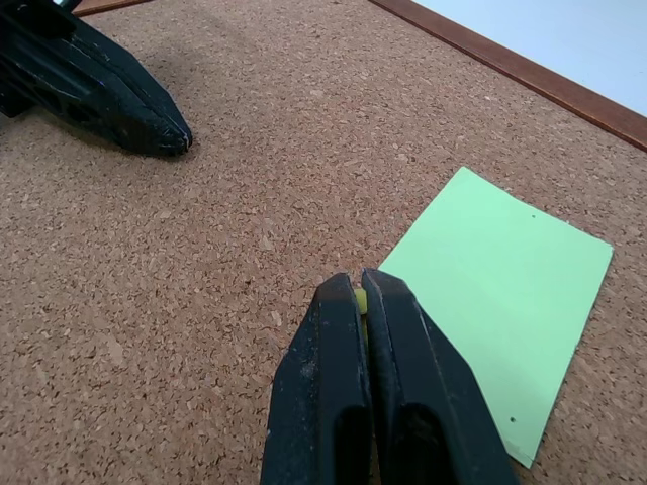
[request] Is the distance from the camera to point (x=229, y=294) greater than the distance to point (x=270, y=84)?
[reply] No
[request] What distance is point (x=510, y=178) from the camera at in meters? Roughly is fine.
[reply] 0.14m
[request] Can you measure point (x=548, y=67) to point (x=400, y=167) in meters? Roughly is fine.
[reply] 0.11m
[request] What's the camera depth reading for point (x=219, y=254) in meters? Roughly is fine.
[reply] 0.12m
